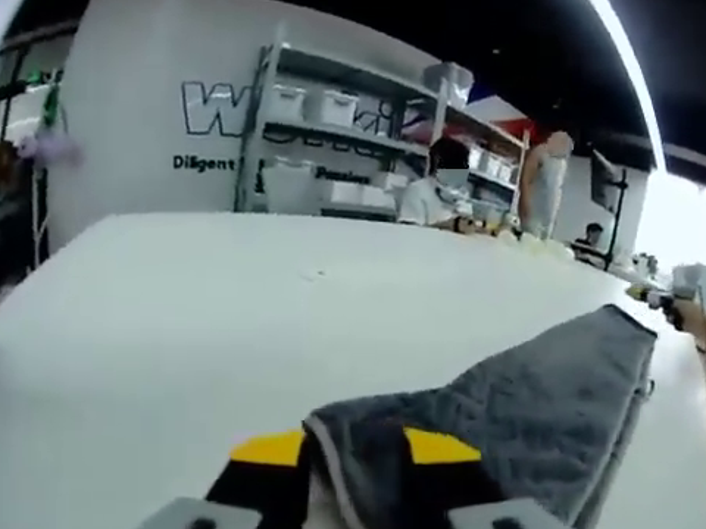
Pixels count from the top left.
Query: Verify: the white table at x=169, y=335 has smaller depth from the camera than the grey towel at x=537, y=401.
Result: No.
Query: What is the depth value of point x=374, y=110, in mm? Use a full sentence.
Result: The camera sees point x=374, y=110 at a depth of 2823 mm.
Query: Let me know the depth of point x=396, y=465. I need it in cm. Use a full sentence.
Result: The estimated depth of point x=396, y=465 from the camera is 13.2 cm.
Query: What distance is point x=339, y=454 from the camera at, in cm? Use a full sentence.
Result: From where the picture was taken, point x=339, y=454 is about 12.8 cm away.
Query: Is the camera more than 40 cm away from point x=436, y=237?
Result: Yes.
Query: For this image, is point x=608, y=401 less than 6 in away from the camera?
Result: No.
